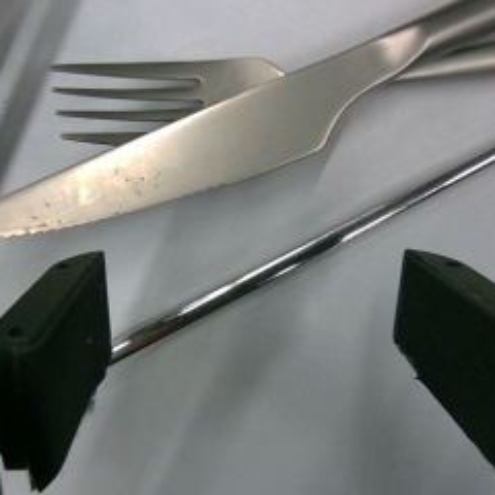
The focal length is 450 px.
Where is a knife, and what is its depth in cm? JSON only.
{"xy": [265, 128], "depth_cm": 11.0}
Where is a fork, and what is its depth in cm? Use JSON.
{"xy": [207, 81], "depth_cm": 12.4}
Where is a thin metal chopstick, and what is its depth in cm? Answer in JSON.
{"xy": [184, 314], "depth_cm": 13.0}
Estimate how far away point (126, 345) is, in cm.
13.1
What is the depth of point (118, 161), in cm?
10.7
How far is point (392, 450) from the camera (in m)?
0.132
